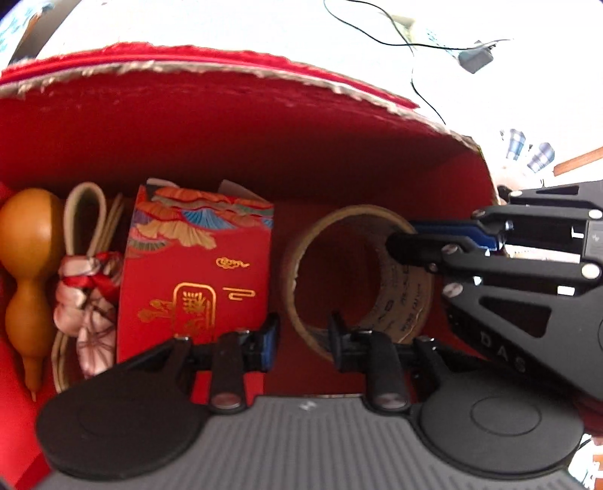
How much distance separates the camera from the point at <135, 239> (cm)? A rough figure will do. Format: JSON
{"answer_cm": 11}

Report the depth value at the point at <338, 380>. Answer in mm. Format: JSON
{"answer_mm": 193}

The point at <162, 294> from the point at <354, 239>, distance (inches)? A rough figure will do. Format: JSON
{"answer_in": 5}

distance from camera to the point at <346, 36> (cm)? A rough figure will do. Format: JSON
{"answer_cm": 27}

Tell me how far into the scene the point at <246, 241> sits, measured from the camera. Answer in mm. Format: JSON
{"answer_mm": 136}

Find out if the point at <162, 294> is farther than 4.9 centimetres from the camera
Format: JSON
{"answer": true}

